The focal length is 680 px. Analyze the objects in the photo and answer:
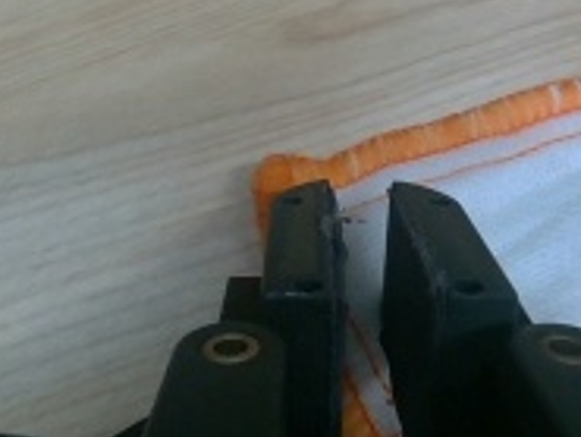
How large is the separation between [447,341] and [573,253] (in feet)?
0.18

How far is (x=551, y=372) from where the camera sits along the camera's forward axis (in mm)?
67

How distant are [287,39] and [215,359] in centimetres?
7.7

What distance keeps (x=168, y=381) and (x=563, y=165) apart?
0.09m

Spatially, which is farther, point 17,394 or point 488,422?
point 17,394

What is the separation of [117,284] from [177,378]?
4.8cm

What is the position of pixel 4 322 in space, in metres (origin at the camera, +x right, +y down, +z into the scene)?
(-0.046, 0.017, 0.109)

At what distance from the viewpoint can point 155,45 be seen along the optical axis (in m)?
0.13

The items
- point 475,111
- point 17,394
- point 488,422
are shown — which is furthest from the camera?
point 475,111

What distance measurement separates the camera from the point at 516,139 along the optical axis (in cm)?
12.6

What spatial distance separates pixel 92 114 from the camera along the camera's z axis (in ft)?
0.40

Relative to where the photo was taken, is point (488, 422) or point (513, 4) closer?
point (488, 422)

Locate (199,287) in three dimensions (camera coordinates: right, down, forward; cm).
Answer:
(-1.5, 1.1, 11.3)

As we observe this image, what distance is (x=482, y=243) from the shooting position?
84 millimetres

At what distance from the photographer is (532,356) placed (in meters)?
0.07

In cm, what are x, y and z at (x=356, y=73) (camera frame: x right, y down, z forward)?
(1.2, -2.7, 12.8)

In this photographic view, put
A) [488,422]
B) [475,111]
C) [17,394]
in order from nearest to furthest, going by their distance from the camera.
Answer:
[488,422] < [17,394] < [475,111]

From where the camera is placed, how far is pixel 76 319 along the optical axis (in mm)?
110

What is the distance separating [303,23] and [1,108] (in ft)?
0.19

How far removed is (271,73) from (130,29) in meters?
0.03

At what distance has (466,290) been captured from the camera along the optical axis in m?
0.08

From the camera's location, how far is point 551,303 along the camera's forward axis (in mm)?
116
